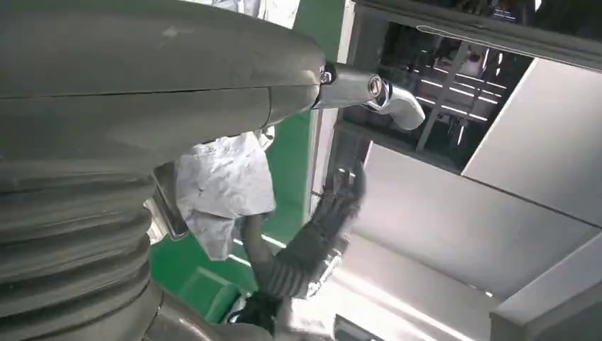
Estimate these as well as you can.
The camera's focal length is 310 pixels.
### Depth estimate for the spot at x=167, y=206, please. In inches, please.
13.9 in

